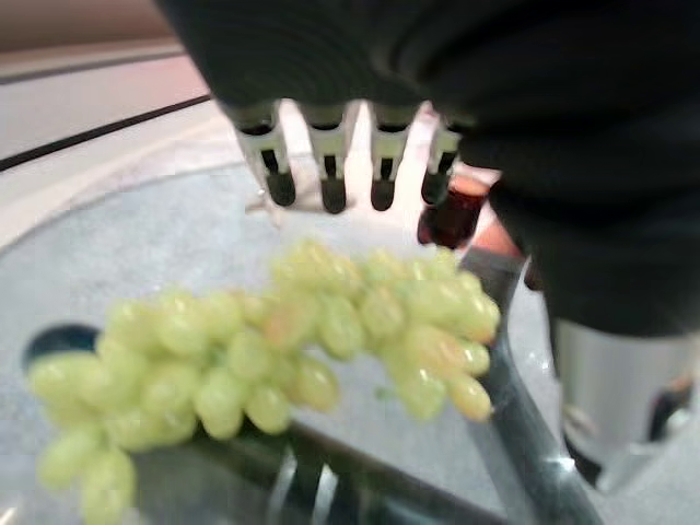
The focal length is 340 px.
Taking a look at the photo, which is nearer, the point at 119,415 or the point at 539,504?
the point at 119,415

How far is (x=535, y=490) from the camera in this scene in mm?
184

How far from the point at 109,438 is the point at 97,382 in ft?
0.09

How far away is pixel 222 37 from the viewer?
0.208 feet

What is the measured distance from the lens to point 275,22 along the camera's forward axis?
61mm

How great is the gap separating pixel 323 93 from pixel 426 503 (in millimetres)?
169

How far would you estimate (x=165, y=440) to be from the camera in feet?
0.50

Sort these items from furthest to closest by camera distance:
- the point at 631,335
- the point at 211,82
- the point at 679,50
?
the point at 211,82
the point at 631,335
the point at 679,50

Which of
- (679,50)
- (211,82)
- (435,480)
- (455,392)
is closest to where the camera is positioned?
(679,50)

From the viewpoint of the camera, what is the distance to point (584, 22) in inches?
1.46

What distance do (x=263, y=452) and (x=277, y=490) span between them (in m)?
0.02

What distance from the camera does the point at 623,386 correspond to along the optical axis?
0.204 feet

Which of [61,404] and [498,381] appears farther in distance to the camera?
[498,381]

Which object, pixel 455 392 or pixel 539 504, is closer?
pixel 455 392

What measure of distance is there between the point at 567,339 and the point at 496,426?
6.75 inches

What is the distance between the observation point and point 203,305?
0.505 feet

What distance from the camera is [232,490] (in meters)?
0.15

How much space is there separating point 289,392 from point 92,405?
0.08 m

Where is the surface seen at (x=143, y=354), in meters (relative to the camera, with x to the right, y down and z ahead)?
(-0.096, 0.033, 0.152)

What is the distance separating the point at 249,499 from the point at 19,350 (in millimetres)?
161

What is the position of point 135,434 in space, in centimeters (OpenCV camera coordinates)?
(-9.6, 6.6, 14.7)

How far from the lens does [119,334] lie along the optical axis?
0.15 m

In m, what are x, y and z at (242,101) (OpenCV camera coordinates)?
(-0.028, -0.044, 0.083)
